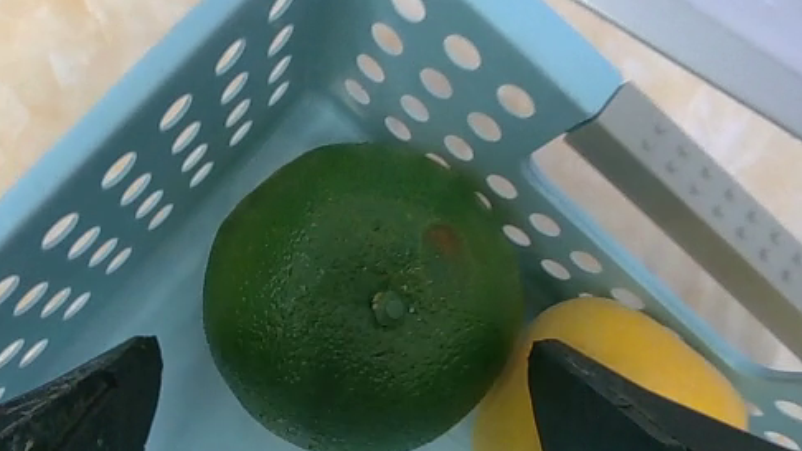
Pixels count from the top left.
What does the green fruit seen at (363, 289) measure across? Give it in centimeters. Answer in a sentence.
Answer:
From the image, the width of the green fruit seen at (363, 289) is estimated at 7.2 cm.
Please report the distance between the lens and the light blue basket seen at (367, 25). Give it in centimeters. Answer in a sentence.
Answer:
In this image, the depth of the light blue basket seen at (367, 25) is roughly 14.3 cm.
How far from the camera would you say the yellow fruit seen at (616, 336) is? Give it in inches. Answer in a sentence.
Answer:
The yellow fruit seen at (616, 336) is at a depth of 6.0 in.
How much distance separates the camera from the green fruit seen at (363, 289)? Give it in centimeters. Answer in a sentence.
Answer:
From the lens, the green fruit seen at (363, 289) is about 13.2 cm away.
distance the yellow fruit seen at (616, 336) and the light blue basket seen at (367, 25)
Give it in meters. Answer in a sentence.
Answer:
distance from the yellow fruit seen at (616, 336) to the light blue basket seen at (367, 25) is roughly 0.091 m
